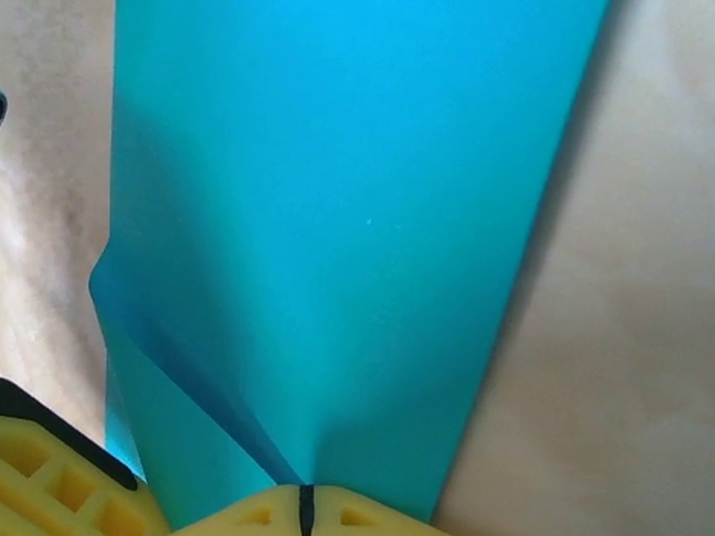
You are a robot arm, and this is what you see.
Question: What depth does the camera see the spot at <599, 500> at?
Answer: Roughly 6.8 centimeters

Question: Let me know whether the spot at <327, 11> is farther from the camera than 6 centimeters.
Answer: Yep

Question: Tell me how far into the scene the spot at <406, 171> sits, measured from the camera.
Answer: Roughly 7.8 centimeters

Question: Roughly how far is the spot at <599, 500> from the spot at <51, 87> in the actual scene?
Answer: Roughly 15.1 centimeters

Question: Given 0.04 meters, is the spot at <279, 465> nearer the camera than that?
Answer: Nope

